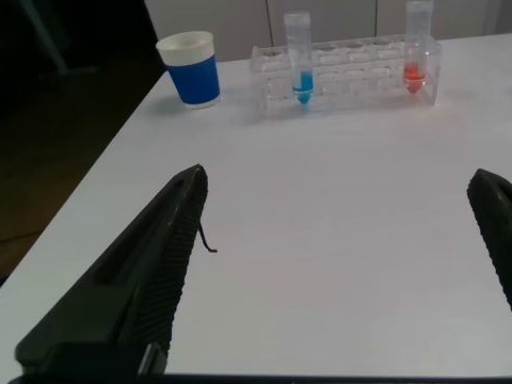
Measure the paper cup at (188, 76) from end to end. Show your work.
Physical span ~ 10.5 cm
Opposite edges: (183, 33), (192, 107)
Span in the image = sqrt((192 - 183)**2 + (107 - 33)**2) = 75 px
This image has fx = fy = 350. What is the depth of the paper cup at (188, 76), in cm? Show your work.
Depth = focal length * physical span / span in the image = 350 * 10.5 / 75 = 49.0 cm
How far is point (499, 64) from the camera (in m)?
0.54
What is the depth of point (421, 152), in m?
0.38
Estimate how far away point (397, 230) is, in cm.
29.7
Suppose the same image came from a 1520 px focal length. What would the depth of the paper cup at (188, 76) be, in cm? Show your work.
Depth = focal length * physical span / span in the image = 1520 * 10.5 / 75 = 212.8 cm
